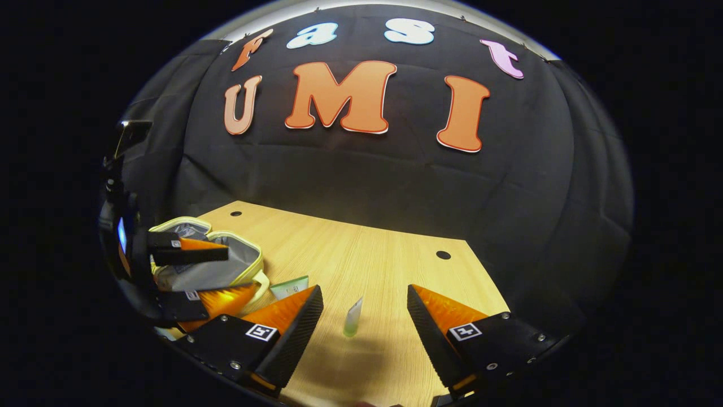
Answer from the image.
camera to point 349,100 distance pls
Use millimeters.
455 millimeters
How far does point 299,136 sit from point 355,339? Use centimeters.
67.0 centimeters
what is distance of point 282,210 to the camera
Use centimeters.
75.7 centimeters
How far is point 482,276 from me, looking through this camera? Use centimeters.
47.4 centimeters
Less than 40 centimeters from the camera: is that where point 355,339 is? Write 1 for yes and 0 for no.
1
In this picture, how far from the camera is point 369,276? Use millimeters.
453 millimeters
